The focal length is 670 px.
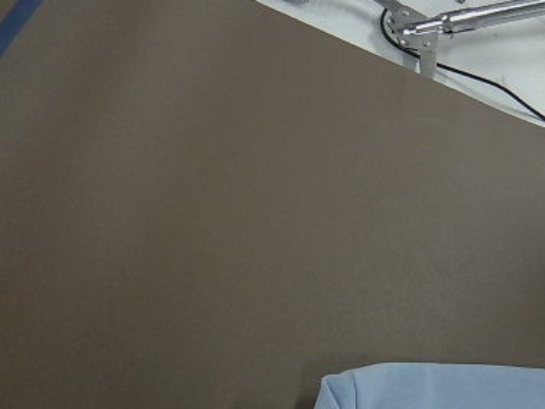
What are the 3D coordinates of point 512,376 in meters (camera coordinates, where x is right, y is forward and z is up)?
(0.114, 0.309, -0.082)

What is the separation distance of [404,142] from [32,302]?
21.3cm

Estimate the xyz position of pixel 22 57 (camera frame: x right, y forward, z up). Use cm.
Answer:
(-11.7, 32.9, 6.9)

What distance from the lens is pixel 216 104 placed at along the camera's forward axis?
349 millimetres

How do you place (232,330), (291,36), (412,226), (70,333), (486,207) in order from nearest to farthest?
(70,333), (232,330), (412,226), (486,207), (291,36)

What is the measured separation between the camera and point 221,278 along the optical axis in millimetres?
294

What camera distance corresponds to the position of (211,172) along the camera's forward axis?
32.5 cm

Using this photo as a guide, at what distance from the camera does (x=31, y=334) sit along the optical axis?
0.26 m

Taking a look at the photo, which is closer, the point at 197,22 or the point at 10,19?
the point at 10,19

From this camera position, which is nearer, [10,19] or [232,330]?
[232,330]

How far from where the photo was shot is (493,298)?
0.33 metres

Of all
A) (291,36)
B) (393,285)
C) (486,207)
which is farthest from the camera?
(291,36)

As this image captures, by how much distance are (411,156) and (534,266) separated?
9.0 centimetres

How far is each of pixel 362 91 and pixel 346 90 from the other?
1.0cm

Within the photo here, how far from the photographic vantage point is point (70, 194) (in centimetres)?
29.6

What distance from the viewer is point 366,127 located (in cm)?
37.4

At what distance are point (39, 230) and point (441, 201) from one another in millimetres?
202

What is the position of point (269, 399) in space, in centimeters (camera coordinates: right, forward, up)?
(-0.1, 26.9, -7.9)

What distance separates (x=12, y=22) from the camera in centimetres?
33.9

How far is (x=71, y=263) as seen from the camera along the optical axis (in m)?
0.28

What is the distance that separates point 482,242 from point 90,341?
205 millimetres

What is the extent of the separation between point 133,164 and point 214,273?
6.5cm

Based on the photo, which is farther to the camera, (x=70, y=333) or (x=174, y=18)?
(x=174, y=18)
